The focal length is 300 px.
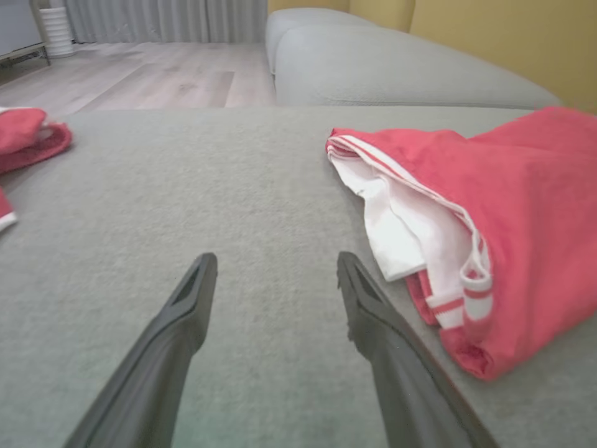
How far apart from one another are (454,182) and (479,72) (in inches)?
26.21

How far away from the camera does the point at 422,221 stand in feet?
0.546

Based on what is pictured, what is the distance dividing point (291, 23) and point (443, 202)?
1731mm

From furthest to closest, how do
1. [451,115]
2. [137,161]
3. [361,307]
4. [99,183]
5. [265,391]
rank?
[451,115], [137,161], [99,183], [265,391], [361,307]

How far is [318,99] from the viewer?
0.612 metres

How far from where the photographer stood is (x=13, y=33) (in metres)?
1.815

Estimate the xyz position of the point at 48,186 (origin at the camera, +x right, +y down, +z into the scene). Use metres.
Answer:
(-0.192, -0.029, 0.218)

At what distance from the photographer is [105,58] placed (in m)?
2.430

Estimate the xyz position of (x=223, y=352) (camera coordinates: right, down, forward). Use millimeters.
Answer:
(-33, 58, 132)

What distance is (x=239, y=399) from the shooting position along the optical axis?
4.69 inches

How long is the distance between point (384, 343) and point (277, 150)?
0.715 ft

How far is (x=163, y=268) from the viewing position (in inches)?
6.36

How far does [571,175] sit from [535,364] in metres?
0.125

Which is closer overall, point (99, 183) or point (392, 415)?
point (392, 415)

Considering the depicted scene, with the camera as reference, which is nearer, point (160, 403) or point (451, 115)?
point (160, 403)

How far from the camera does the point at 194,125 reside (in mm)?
320

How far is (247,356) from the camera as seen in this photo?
13.1 cm

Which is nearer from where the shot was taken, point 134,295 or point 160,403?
point 160,403

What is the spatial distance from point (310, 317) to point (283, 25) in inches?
73.41

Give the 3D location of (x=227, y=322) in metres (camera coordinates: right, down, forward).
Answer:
(-0.034, 0.047, 0.142)

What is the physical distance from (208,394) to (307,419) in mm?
41

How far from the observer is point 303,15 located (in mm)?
1760

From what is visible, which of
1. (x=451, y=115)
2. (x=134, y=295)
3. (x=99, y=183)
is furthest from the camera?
(x=451, y=115)
